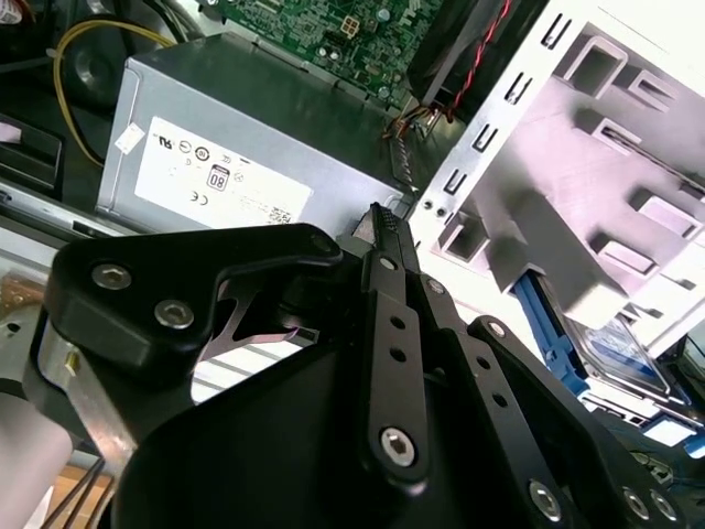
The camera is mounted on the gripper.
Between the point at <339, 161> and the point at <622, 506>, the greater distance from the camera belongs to the point at <339, 161>.
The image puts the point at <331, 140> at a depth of 0.217 m.
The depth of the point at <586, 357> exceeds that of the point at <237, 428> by 0.219 m.
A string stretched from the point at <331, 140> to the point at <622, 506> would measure 0.186 m.
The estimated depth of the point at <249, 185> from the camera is 0.209 m.
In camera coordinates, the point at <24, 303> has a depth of 0.443 m.
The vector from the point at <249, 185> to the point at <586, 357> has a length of 0.237 m.
